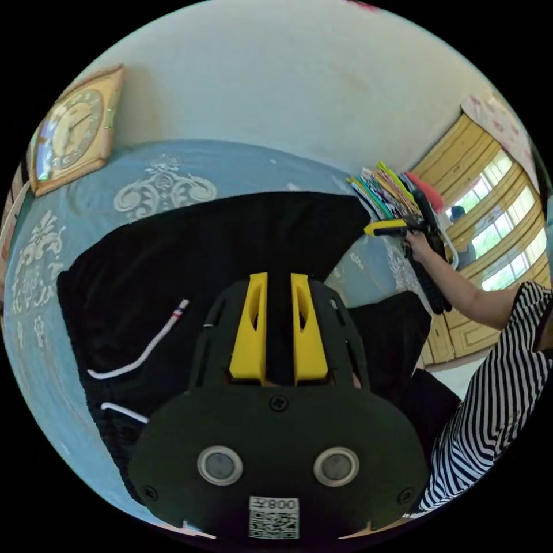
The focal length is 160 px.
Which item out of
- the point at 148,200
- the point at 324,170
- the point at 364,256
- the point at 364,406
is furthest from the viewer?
the point at 324,170

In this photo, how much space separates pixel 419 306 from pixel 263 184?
67.3 cm

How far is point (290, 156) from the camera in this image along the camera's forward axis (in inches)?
23.51

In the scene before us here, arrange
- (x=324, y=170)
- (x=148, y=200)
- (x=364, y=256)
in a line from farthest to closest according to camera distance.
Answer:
(x=324, y=170) → (x=364, y=256) → (x=148, y=200)

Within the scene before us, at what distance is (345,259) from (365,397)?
40.8cm

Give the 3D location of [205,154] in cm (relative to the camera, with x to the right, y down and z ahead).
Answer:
(-23.1, -39.9, 38.3)

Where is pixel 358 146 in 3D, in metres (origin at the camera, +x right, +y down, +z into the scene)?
(0.447, -0.775, 0.669)

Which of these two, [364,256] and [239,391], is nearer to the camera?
[239,391]

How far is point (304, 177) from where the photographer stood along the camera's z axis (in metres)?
0.541

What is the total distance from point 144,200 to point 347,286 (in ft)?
1.629

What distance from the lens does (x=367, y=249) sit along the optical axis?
49.4cm

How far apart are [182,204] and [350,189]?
0.789m

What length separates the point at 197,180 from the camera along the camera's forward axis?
322 millimetres

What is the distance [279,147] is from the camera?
584mm

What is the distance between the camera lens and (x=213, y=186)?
0.333m

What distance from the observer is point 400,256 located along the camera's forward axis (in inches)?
24.31

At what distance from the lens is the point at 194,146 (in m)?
0.384

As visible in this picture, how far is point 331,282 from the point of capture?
0.352 metres

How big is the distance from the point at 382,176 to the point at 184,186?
2.762ft

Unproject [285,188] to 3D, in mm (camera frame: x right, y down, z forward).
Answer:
(17, -284, 446)

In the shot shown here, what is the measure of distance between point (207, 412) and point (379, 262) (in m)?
0.598

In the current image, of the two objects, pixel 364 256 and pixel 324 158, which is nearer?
pixel 364 256
